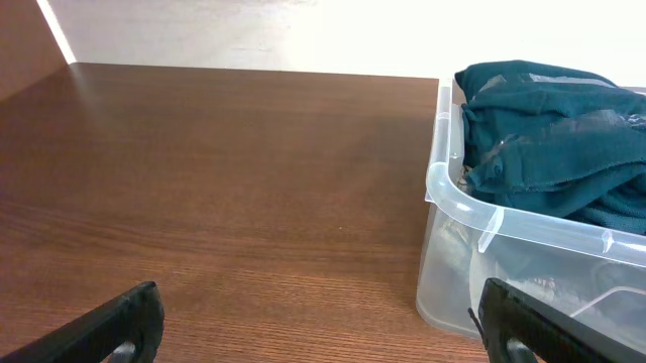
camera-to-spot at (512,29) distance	52 cm.
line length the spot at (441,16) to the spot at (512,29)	12 cm.
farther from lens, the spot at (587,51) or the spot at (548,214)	The spot at (587,51).
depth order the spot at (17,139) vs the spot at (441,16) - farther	The spot at (441,16).
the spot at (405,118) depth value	48 cm.
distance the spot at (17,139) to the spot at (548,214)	59 cm.
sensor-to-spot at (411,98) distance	53 cm.
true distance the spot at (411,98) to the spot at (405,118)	7 cm.
